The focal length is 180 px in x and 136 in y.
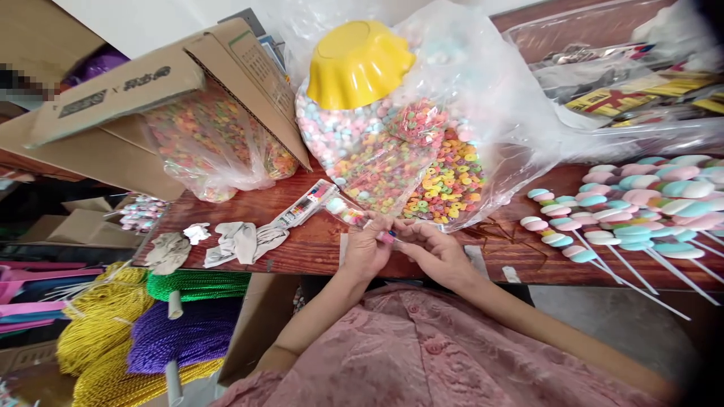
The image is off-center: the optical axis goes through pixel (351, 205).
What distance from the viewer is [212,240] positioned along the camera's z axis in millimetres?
478

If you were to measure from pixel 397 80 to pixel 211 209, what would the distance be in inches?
25.66

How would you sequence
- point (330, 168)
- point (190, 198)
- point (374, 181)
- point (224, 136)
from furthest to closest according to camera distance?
point (190, 198)
point (224, 136)
point (330, 168)
point (374, 181)

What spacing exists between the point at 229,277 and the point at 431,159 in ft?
3.467

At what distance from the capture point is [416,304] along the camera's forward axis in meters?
0.256

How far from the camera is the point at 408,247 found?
0.821 feet

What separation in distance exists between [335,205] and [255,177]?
0.946 feet

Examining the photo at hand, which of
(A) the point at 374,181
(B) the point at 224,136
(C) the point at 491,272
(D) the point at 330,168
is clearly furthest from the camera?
(B) the point at 224,136

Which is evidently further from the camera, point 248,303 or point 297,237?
point 248,303

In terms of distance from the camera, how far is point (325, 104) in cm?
41.9

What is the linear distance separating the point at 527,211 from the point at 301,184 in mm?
490

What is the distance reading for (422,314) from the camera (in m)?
0.240

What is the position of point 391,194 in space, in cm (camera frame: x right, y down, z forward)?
(8.3, -3.1, 36.8)

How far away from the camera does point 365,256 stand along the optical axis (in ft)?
0.801

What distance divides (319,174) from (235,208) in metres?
0.276

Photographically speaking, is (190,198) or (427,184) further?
(190,198)

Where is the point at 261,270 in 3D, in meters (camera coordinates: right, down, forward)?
(-0.199, 0.189, 0.391)

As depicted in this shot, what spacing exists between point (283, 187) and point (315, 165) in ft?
0.398

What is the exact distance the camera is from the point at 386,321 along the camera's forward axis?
0.212 m

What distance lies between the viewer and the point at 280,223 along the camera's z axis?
409 millimetres

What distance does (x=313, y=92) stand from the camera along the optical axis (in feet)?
1.387

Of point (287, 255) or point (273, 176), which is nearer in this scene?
point (287, 255)

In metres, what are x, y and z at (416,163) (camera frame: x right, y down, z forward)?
(0.129, -0.110, 0.350)
